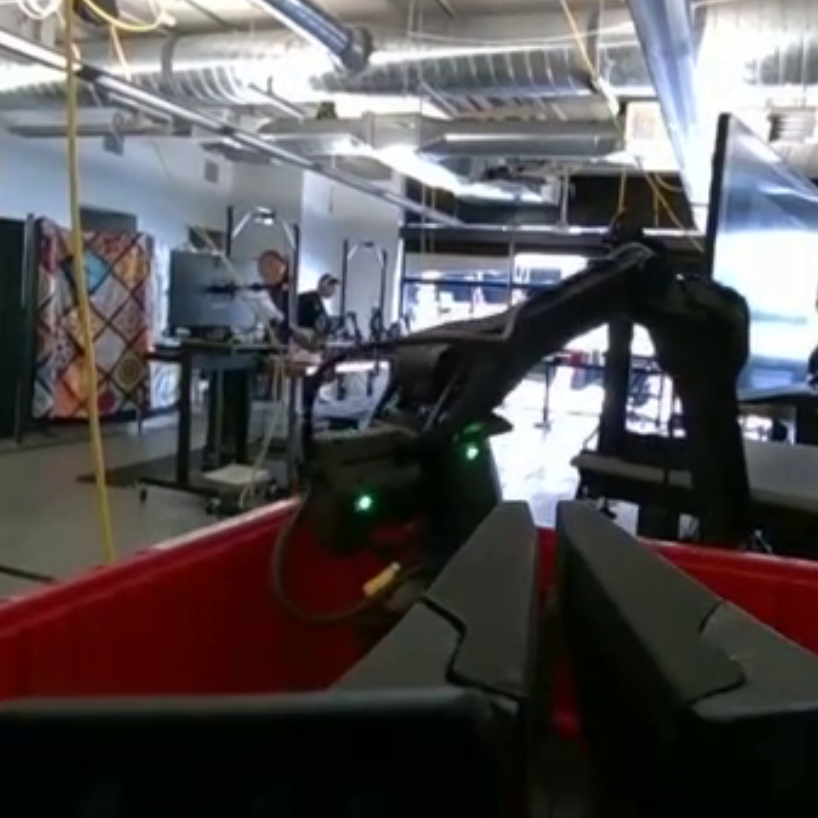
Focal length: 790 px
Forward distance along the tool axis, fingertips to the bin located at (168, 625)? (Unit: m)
That'd be 0.291 m.

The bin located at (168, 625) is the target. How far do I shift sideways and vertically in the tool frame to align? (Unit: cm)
Go 19.0 cm to the left and 23.4 cm down.

